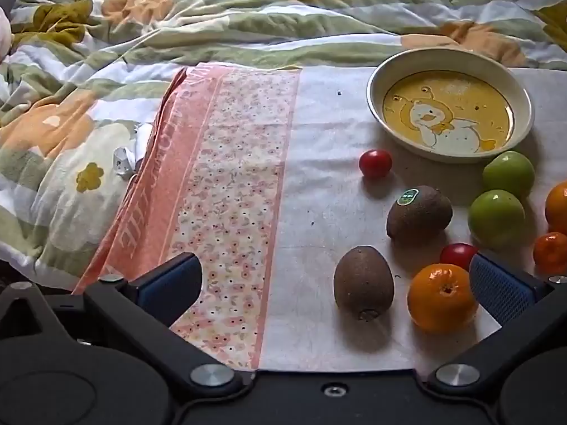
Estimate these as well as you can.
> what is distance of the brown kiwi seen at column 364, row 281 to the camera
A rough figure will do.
Roughly 13 inches.
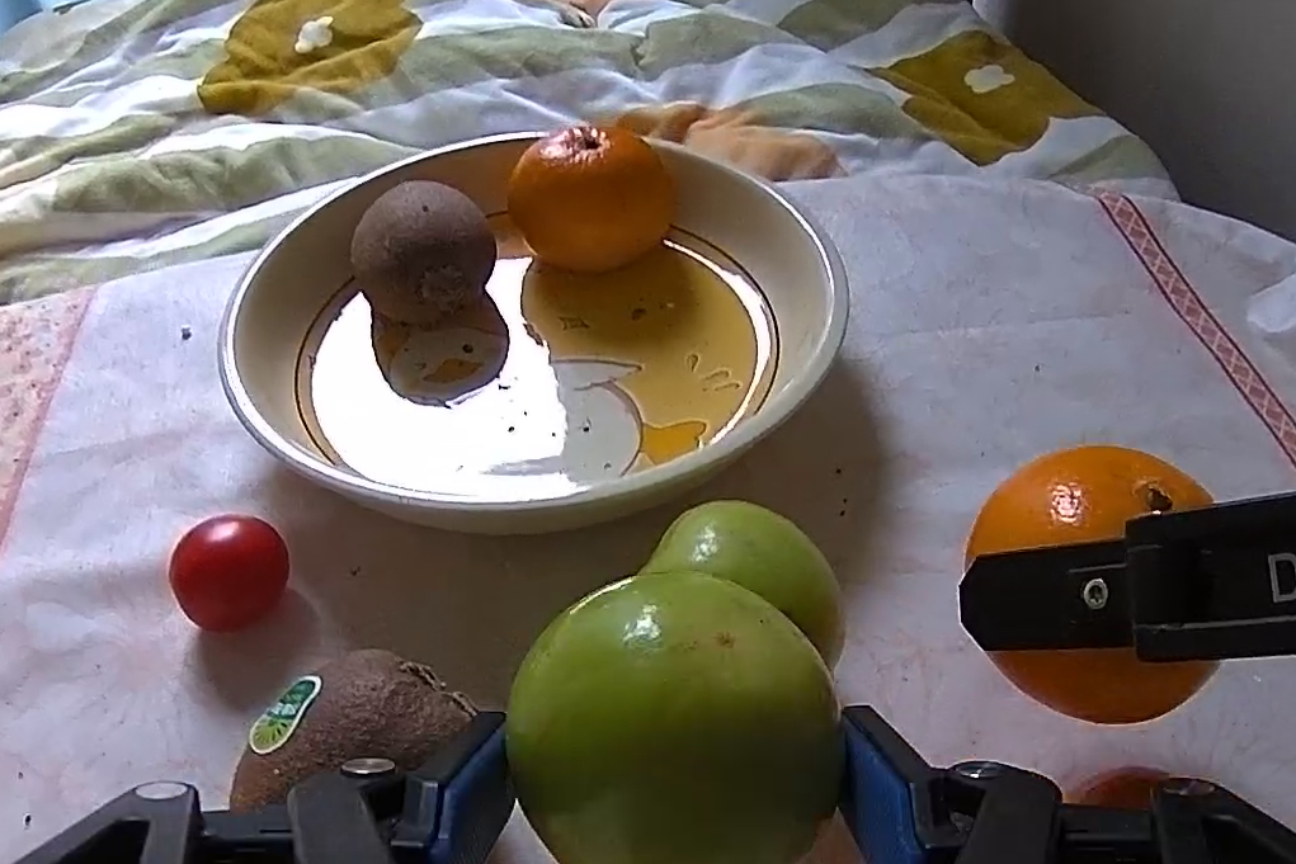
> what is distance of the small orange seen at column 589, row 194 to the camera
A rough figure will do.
Roughly 12 inches.
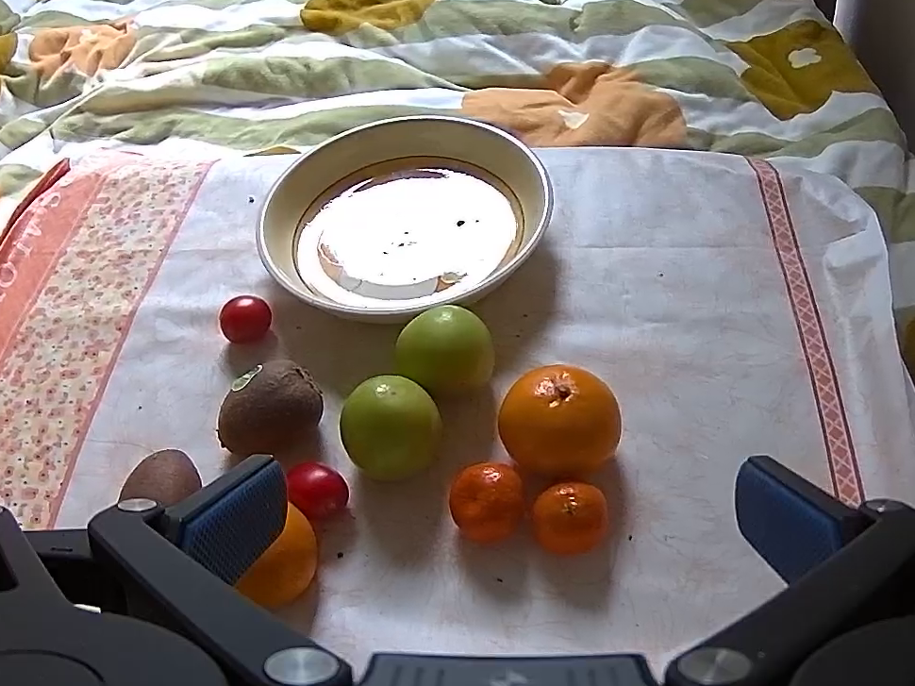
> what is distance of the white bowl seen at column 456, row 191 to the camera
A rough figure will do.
Roughly 20 inches.
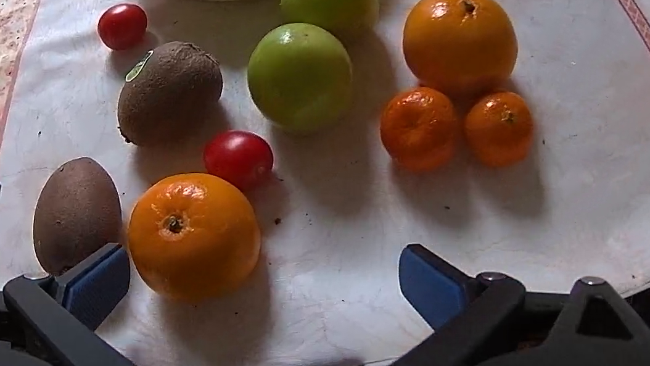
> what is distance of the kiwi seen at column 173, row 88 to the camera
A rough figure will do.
Roughly 9 inches.
